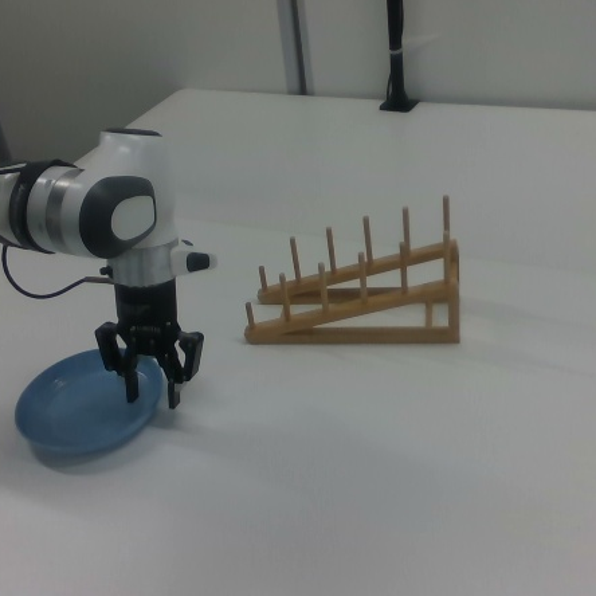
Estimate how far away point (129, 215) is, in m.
0.872
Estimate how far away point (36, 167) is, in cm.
89.6
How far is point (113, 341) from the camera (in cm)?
104.0
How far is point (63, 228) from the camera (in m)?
0.848
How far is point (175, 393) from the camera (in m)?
1.035
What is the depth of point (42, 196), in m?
0.859
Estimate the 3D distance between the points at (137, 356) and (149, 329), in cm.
4.6
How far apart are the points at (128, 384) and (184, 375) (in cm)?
8.5
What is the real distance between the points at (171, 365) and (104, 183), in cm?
27.2
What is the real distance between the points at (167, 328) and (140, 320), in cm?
3.8
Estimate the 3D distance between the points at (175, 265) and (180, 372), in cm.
14.5
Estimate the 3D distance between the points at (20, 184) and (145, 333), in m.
0.245
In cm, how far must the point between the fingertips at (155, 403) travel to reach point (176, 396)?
4.0
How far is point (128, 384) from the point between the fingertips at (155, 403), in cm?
4.3
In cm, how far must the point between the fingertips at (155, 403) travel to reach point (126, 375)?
5.4
